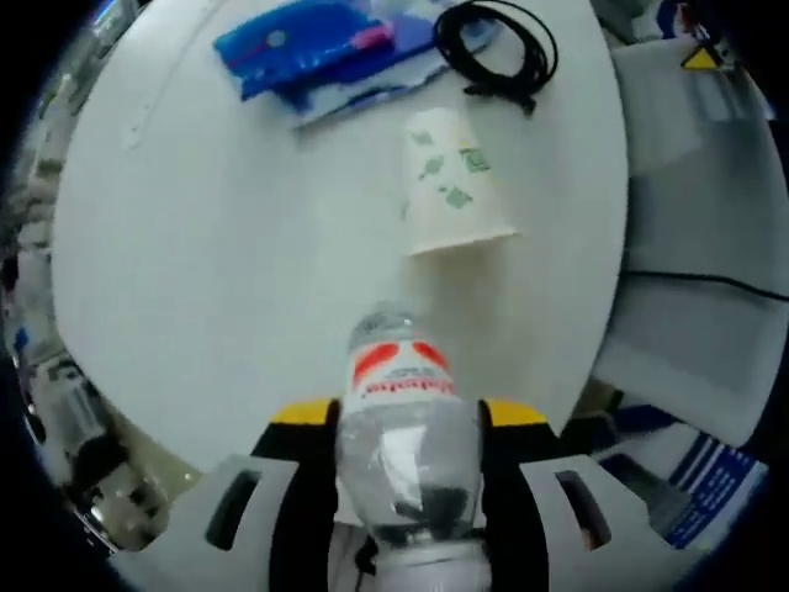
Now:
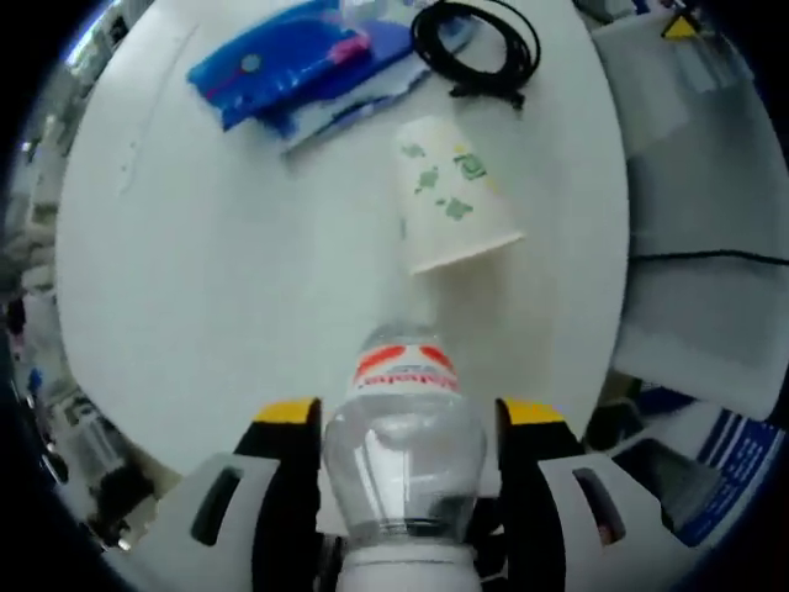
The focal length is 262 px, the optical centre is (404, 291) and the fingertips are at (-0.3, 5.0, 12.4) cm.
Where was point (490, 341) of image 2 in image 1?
[478, 332]
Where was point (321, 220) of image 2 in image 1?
[326, 196]
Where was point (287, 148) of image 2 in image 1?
[301, 124]
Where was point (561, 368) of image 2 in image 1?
[544, 368]
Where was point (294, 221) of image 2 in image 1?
[300, 194]
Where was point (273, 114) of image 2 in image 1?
[291, 89]
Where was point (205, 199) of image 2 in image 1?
[215, 165]
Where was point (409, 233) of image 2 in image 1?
[410, 216]
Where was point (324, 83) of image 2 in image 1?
[345, 66]
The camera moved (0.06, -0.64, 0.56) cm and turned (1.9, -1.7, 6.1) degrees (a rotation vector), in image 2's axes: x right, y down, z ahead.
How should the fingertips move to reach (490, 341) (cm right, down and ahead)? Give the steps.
Same point in image 1: (478, 332)
Lens distortion: small
With the camera's turn undone = (478, 332) rotated by (-1.9, 1.7, -6.1) degrees = (491, 333)
Parallax in y = 333 - 341 = -8 px, too small to triangulate
Depth ~ 19.3 cm
Right of the camera ~ 6.6 cm
Down from the camera ~ 3.9 cm
Offset = (right, down, depth) - fingertips = (6.6, 3.9, 19.3) - (-0.3, 5.0, 12.4) = (6.9, -1.1, 6.9) cm
Between the fingers? no
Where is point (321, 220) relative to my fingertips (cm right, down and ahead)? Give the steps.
Same point in image 1: (326, 196)
Lens distortion: small
With the camera's turn undone = (326, 196) rotated by (-1.9, 1.7, -6.1) degrees = (326, 215)
Parallax in x = 326 - 321 = 5 px, too small to triangulate
Depth ~ 17.9 cm
Right of the camera ~ -6.1 cm
Down from the camera ~ -5.2 cm
Offset = (right, down, depth) - fingertips = (-6.1, -5.2, 17.9) - (-0.3, 5.0, 12.4) = (-5.8, -10.2, 5.5) cm
Between the fingers? no
